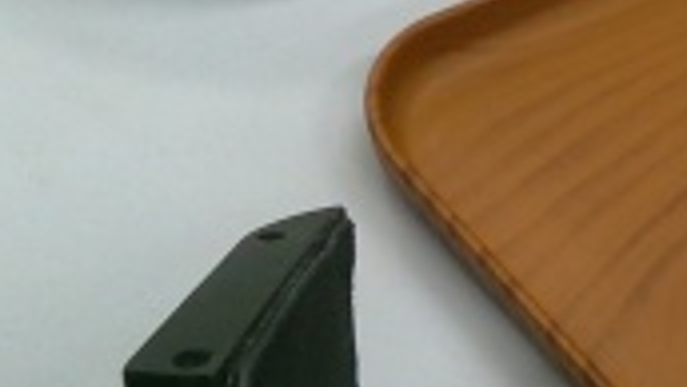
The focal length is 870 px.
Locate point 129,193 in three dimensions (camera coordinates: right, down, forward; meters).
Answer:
(-0.044, 0.000, 0.203)

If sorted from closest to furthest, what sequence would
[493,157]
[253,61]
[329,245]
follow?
[329,245], [493,157], [253,61]

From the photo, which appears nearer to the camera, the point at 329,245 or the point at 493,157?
the point at 329,245

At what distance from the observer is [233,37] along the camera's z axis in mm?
233

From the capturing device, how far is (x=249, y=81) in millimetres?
223

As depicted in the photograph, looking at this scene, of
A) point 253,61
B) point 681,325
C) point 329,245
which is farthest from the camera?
point 253,61

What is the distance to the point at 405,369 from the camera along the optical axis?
172 millimetres

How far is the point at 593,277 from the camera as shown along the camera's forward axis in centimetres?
18.0

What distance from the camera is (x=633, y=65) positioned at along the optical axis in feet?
0.72

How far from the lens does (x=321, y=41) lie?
23.1cm

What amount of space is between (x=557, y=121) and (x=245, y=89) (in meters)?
0.07

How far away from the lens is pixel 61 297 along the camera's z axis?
0.19 m

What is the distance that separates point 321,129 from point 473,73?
40mm

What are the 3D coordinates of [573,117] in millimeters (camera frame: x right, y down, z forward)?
(56, -19, 209)

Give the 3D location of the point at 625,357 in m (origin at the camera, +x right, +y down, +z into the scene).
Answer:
(0.057, 0.033, 0.167)

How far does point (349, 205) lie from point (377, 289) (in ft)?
0.07

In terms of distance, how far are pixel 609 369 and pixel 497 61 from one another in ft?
0.29

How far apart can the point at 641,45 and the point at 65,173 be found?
0.471 ft

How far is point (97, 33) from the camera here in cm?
23.4

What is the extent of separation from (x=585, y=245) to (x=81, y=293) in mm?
104

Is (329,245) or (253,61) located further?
(253,61)

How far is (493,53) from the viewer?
22.2 cm

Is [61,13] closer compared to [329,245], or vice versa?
[329,245]
